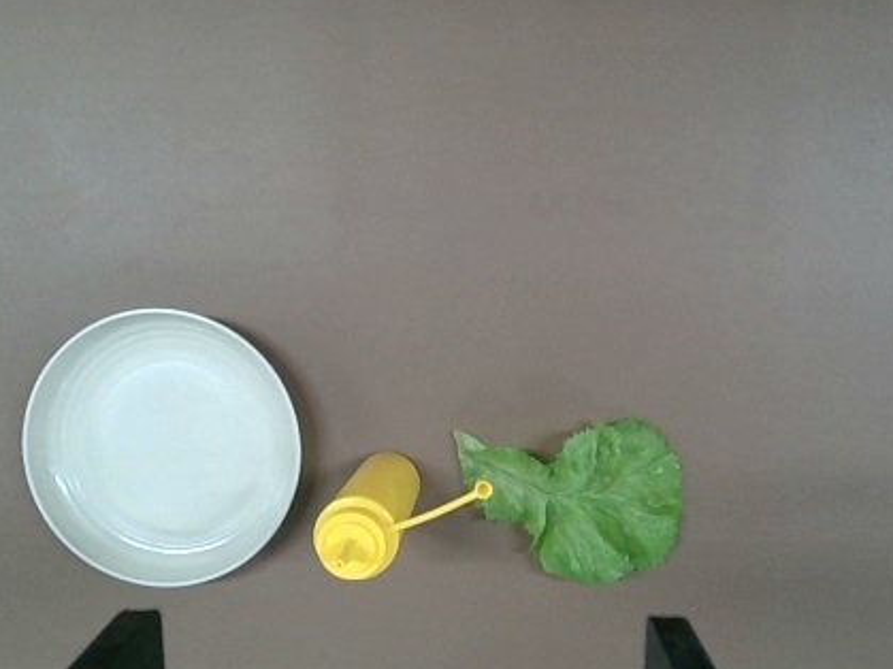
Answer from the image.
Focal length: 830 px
[INFO] the cream-white plate at (158, 444) - width (cm): 19.7
[INFO] direct distance the cream-white plate at (158, 444)–the leaf at (599, 512) (cm): 32.0
[INFO] lens-to-cream-white plate at (158, 444) distance (cm): 59.5
